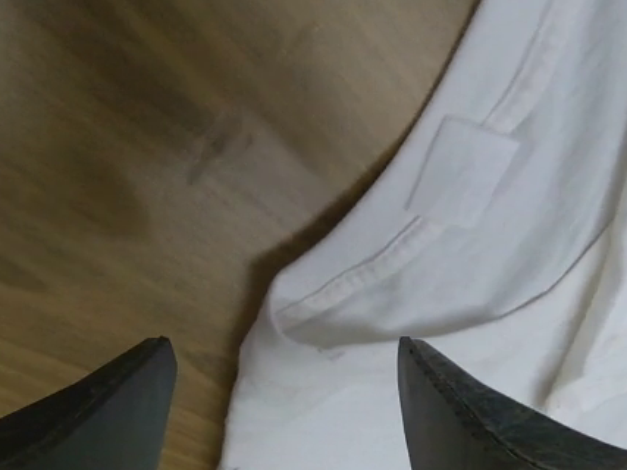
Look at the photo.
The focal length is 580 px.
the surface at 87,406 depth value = 0.10 metres
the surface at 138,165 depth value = 0.16 metres
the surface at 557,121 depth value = 0.18 metres
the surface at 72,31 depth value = 0.14 metres
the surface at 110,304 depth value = 0.18 metres
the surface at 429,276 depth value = 0.20 metres
